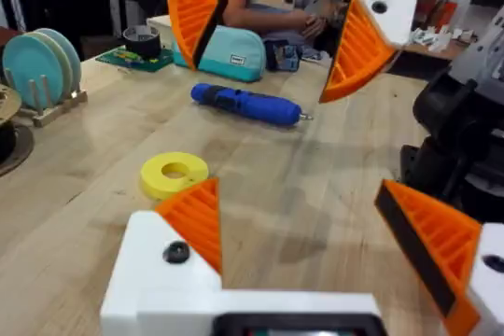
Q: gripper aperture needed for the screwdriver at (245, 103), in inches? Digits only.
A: 1.9
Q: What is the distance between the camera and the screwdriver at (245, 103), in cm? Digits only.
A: 60.2
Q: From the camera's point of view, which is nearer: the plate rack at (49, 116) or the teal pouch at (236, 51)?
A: plate rack
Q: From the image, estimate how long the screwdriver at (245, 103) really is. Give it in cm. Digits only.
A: 22.7
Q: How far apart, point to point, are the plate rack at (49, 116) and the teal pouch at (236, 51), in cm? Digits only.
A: 40.9
